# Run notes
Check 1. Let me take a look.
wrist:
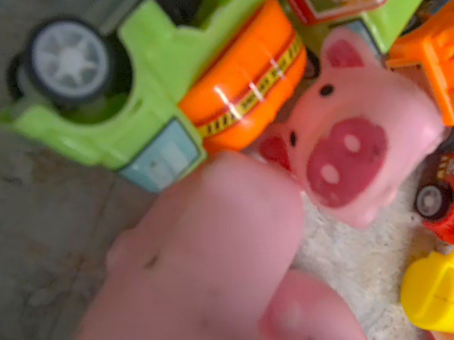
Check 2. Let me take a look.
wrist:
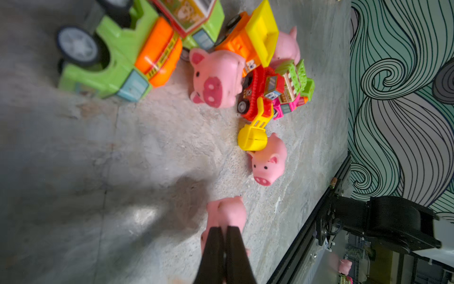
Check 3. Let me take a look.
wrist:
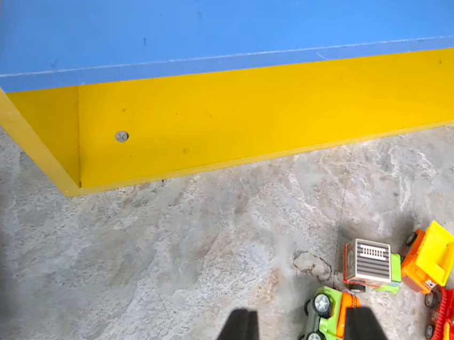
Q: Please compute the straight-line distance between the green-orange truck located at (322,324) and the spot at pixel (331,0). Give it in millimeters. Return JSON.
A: {"value_mm": 205}
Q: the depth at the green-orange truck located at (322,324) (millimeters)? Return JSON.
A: {"value_mm": 254}
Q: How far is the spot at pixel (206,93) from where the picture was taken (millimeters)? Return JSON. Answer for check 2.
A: {"value_mm": 90}
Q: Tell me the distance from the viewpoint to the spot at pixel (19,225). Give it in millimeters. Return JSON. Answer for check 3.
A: {"value_mm": 300}
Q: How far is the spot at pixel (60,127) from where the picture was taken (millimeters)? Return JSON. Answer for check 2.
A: {"value_mm": 71}
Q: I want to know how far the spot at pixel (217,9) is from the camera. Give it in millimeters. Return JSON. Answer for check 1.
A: {"value_mm": 73}
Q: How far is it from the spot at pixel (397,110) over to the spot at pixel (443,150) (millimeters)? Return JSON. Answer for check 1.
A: {"value_mm": 70}
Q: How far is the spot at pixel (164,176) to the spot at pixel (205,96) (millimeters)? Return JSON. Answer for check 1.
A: {"value_mm": 14}
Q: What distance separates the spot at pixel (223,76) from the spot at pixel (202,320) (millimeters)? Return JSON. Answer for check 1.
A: {"value_mm": 40}
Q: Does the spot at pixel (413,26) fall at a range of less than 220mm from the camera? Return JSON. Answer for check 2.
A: {"value": false}
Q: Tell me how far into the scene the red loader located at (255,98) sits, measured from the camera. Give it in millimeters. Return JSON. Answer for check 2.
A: {"value_mm": 137}
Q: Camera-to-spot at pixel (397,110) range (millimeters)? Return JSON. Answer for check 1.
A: {"value_mm": 74}
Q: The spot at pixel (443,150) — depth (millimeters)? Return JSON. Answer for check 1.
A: {"value_mm": 131}
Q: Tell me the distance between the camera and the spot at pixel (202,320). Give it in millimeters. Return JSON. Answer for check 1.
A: {"value_mm": 78}
